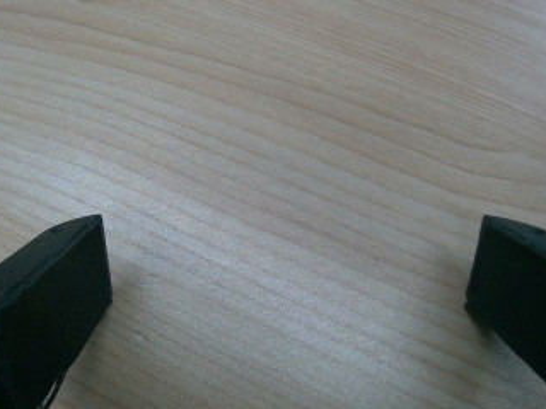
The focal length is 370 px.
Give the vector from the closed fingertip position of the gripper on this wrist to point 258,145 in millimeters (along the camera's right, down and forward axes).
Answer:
(-8, -25, 6)

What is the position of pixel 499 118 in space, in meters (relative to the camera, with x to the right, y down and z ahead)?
(0.075, -0.029, 0.127)

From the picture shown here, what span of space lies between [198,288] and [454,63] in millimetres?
120

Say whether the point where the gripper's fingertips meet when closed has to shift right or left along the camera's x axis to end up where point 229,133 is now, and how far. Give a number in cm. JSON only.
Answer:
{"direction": "left", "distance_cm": 1.8}

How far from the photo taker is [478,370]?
0.307ft

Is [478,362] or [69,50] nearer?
[478,362]

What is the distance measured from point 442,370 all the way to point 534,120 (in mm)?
90

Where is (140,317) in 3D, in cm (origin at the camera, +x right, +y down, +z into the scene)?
(-3.4, 2.9, 9.3)

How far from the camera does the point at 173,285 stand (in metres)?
0.098

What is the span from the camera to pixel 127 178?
0.111m

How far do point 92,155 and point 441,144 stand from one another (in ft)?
0.364

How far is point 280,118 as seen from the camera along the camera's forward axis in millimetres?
123

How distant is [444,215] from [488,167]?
2.4 cm

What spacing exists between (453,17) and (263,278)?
0.421ft

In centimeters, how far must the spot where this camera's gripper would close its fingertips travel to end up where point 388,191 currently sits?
3.3

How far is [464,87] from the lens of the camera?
0.132m

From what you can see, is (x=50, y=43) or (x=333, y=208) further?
(x=50, y=43)

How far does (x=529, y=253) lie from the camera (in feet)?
0.230

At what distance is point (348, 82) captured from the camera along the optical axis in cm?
13.1

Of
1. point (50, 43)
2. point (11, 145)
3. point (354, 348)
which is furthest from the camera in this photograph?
point (50, 43)

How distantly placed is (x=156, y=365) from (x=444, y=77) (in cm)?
13.1

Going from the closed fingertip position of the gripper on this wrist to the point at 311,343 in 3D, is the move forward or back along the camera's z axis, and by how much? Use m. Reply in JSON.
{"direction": "back", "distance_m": 0.019}

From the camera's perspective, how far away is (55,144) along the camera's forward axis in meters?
0.115

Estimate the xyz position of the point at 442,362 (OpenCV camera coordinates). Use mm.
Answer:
(42, 39, 94)

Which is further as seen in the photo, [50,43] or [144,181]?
[50,43]

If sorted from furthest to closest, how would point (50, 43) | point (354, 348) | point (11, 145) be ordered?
point (50, 43), point (11, 145), point (354, 348)

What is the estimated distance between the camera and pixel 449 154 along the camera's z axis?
0.393 feet
